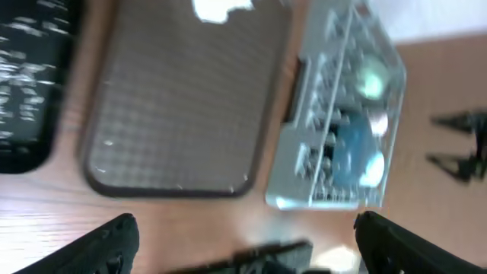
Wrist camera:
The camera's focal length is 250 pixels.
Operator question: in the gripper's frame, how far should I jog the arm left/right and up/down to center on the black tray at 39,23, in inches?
left: 7.8 / up: 2.7

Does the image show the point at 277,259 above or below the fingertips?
below

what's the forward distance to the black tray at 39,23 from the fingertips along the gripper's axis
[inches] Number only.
7.4

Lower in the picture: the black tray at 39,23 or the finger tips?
the finger tips

